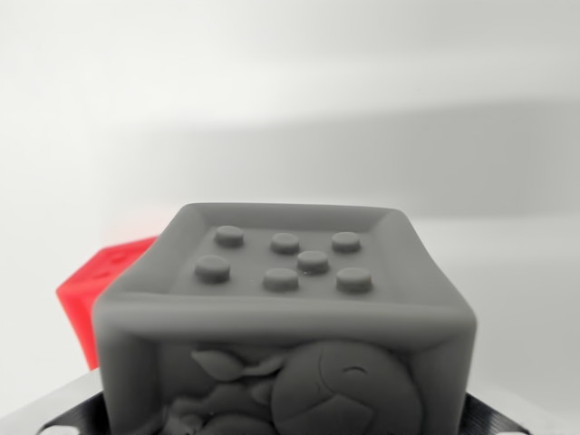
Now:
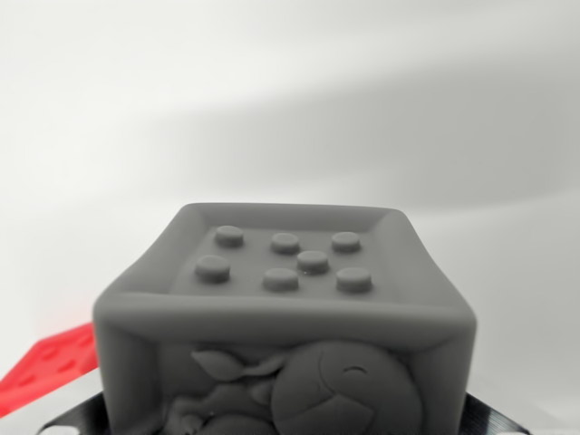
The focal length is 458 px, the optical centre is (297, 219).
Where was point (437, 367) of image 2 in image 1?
on the gripper
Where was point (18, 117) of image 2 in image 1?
[125, 20]
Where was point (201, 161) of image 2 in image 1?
[294, 89]
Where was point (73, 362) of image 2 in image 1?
hidden
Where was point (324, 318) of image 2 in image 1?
moved
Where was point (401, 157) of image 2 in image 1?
[484, 110]
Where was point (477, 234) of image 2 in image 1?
[541, 196]
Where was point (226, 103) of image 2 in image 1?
[328, 35]
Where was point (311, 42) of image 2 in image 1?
out of view
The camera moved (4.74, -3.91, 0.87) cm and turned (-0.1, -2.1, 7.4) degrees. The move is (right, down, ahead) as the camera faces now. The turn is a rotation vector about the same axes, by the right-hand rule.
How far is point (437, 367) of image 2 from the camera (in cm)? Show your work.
Same point in image 1: it moves with the camera, so can't triangulate
Estimated depth ≈ 7.2 cm
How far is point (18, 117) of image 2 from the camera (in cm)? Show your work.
Same point in image 1: (125, 20)
Lens distortion: small
Corrected for the turn = (125, 20) rotated by (0.1, 2.1, -7.4) degrees = (120, 44)
Shift in x = 120 − 18 = 102 px
Pixels from centre = 120 − 297 = -177 px
Depth = (focal length × move right − pixels from centre × move ahead) / shift = (458 × 4.74 − (-177) × 0.87) / 102 = (2170.92 − (-153.99)) / 102 = 2324.91 / 102 = 22.8 cm
